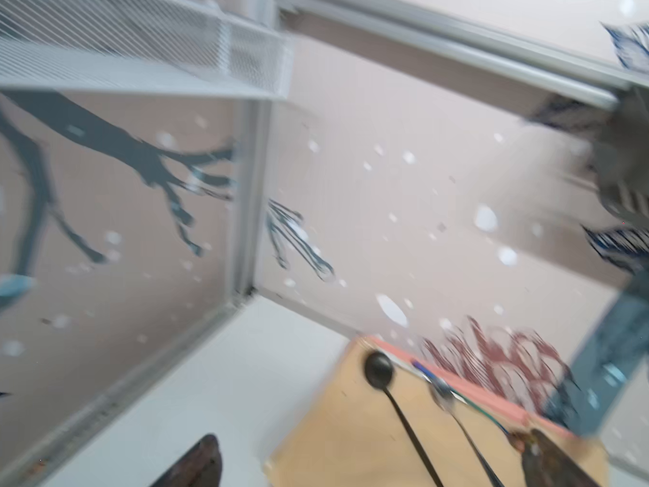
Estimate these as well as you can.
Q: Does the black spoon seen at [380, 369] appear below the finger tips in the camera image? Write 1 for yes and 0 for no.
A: 0.
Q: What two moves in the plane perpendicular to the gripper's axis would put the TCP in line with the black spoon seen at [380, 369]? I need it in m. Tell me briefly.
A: Shift 0.016m to the right and 0.247m down.
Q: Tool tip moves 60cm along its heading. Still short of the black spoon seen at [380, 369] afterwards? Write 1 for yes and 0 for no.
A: 0
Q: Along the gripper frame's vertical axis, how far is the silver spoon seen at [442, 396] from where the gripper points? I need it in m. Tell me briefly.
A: It's 0.282m down.
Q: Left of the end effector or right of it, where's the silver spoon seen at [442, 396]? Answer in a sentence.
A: To reach the silver spoon seen at [442, 396], the hand has to go right.
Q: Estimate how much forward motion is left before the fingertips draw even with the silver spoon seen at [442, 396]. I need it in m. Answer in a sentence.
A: The fingertips would draw level with the silver spoon seen at [442, 396] after a forward move of 0.269m.
